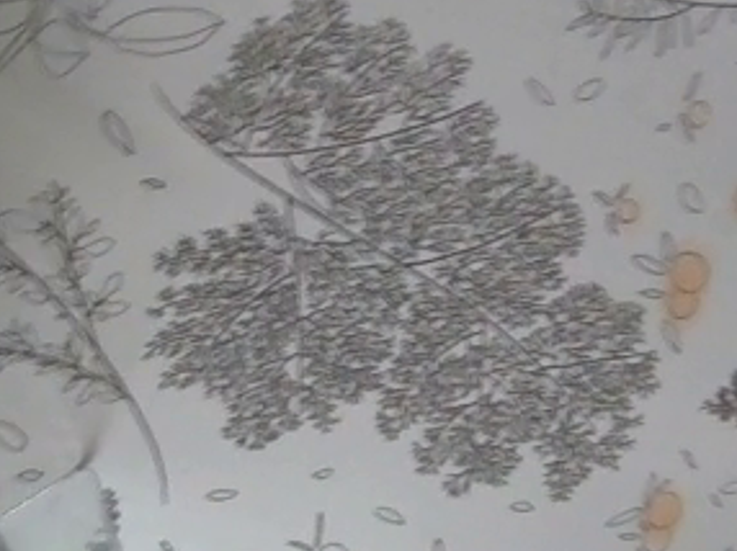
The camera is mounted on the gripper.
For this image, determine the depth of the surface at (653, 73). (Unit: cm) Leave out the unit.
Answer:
22.4
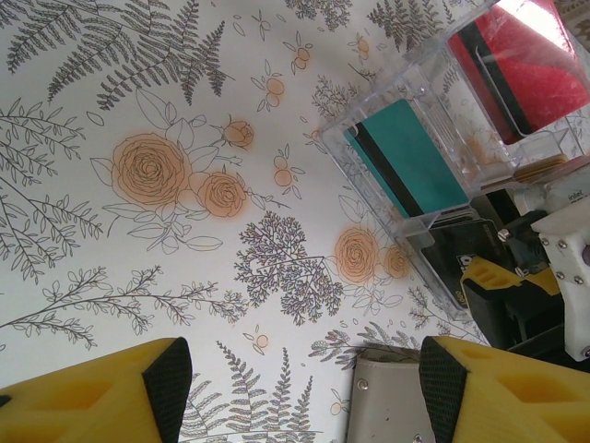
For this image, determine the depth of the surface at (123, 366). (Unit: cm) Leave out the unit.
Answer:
7.3
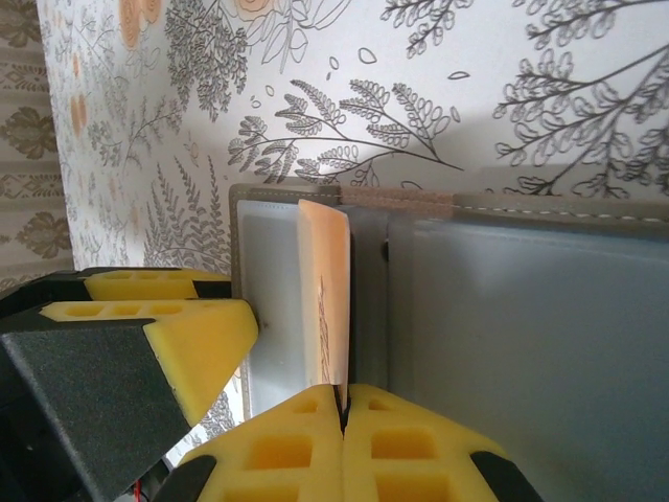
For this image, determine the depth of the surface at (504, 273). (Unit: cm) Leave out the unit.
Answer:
7.9
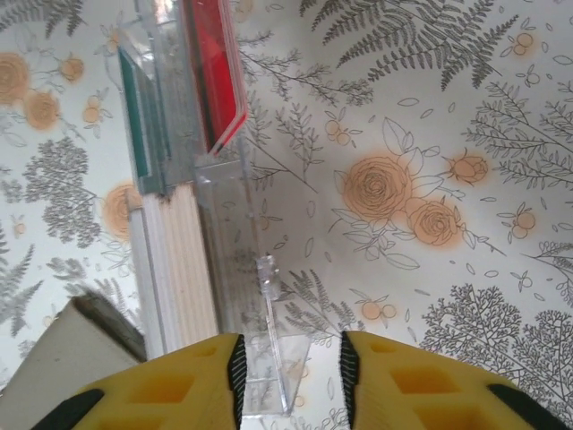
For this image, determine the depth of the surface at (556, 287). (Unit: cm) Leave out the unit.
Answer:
20.4
